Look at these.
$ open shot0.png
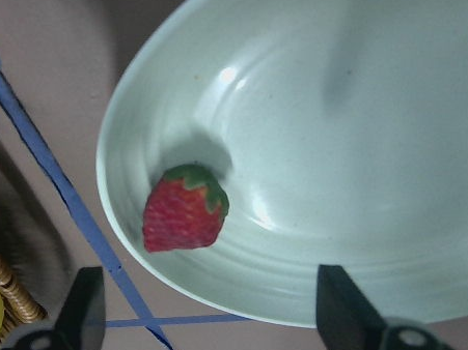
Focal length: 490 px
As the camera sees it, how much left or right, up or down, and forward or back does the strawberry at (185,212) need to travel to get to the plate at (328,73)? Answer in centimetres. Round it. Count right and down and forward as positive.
(4, -5, -3)
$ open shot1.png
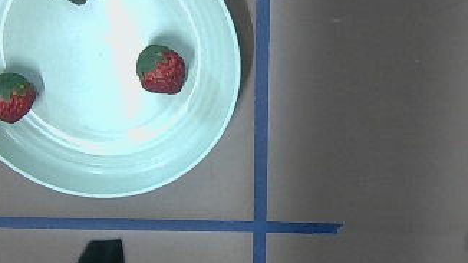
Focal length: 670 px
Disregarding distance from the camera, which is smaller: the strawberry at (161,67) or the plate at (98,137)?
strawberry
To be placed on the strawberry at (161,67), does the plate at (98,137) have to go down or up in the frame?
up
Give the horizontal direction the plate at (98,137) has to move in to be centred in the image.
right
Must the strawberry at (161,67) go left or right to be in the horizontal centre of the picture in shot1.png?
right
